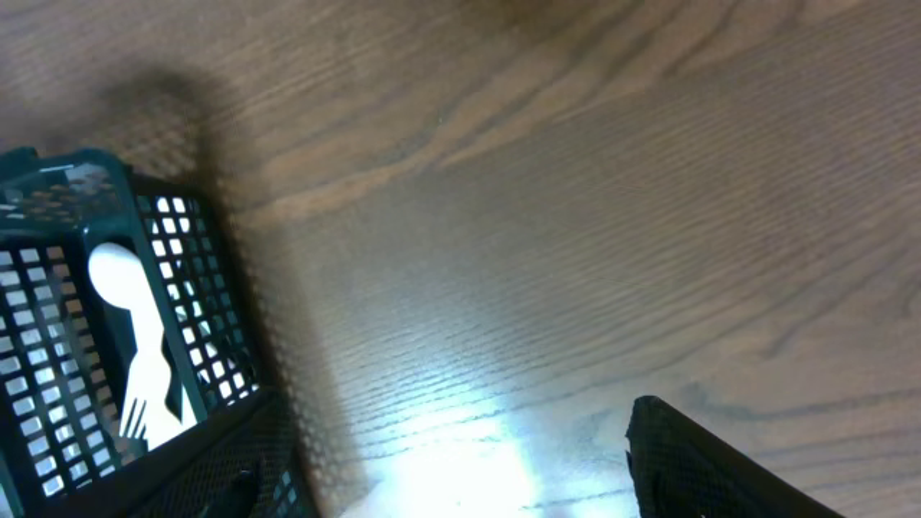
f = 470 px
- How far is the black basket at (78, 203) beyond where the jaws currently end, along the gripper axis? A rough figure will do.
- 8 inches
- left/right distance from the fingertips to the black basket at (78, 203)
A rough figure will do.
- Left: 9 inches
